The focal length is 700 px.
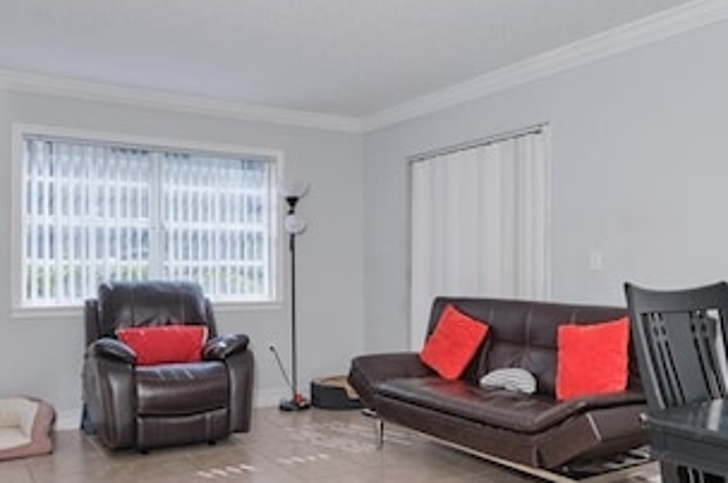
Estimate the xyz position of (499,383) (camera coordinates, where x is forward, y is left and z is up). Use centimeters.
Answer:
(396, -78, -82)

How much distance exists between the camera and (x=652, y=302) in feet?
6.79

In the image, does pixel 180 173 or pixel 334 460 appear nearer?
pixel 334 460

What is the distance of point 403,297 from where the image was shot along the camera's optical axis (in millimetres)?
5692

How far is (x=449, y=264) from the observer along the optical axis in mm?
5220

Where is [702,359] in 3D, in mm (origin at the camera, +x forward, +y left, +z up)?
(2127, -1047, -366)

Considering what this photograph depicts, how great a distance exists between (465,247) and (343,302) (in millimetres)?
1495

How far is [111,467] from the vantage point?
3944 millimetres

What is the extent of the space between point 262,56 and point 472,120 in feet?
5.16

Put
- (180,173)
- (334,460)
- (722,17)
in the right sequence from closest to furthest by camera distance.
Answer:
(722,17) → (334,460) → (180,173)

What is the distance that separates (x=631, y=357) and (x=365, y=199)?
327cm

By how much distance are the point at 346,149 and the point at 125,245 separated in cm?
206

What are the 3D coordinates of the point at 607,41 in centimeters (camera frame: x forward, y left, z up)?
(395, -139, 113)

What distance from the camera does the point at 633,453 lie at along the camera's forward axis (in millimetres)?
3437

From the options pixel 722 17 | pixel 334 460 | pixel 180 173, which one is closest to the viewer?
pixel 722 17

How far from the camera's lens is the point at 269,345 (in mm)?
5750

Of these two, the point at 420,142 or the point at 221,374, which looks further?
the point at 420,142

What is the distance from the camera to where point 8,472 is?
382 cm

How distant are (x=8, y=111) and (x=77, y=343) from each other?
1664 mm

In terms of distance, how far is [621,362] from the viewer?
336 cm

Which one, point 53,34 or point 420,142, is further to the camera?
point 420,142

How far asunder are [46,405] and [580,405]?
10.7 ft

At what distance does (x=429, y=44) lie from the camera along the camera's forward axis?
13.6 feet
